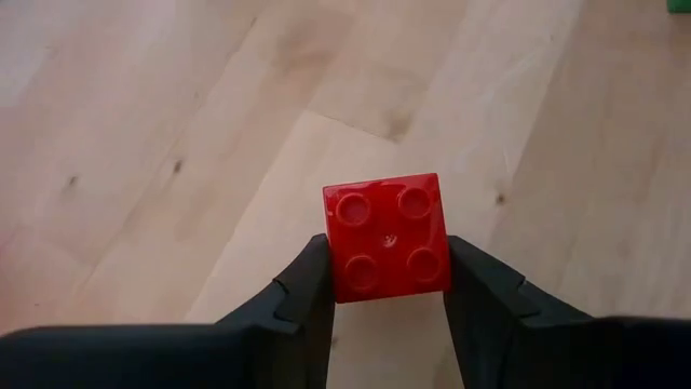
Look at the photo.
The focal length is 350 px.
the small red four-stud block at [385, 235] range from camera: 9.2 centimetres
pixel [216, 31] depth: 17.6 centimetres
pixel [435, 84] minus pixel [578, 291] depth: 3.1 centimetres
depth at pixel [354, 310]: 12.9 centimetres
distance camera to pixel [464, 77]: 15.4 centimetres
pixel [515, 172] to the small red four-stud block at [385, 235] straight line: 7.6 centimetres
camera range to pixel [515, 172]: 13.9 centimetres
